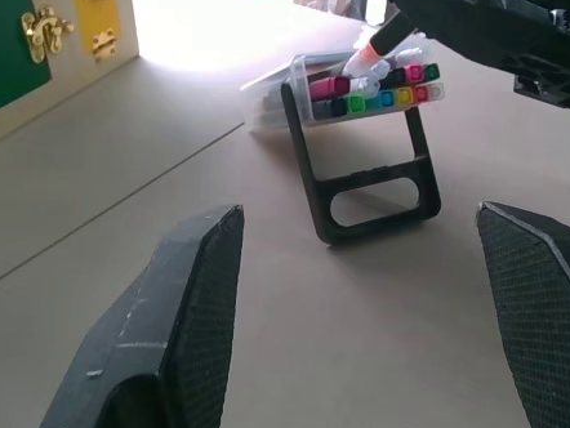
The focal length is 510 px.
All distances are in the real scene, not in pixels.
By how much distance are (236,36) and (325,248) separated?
318 mm

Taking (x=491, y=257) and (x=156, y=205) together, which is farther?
(x=156, y=205)

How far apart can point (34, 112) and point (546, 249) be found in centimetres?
35.8

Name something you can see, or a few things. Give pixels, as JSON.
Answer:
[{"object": "pen holder", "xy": [368, 137]}]

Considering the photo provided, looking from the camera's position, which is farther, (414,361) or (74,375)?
(414,361)

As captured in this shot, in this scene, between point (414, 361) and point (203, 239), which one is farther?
point (414, 361)

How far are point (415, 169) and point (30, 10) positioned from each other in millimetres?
259

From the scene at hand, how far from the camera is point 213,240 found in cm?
8.2

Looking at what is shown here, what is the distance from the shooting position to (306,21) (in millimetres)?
552

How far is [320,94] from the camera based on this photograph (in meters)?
0.26

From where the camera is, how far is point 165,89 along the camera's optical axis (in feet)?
1.35

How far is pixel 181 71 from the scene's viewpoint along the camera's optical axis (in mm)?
441

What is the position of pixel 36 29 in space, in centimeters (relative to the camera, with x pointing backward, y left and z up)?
(-33.0, 15.9, 12.0)

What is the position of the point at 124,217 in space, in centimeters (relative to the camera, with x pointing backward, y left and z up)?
(-28.7, 8.8, -0.2)

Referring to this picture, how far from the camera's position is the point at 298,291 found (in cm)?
24.8

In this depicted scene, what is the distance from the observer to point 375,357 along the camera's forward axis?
0.22m

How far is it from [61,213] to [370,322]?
7.03 inches

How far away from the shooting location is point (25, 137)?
1.125ft
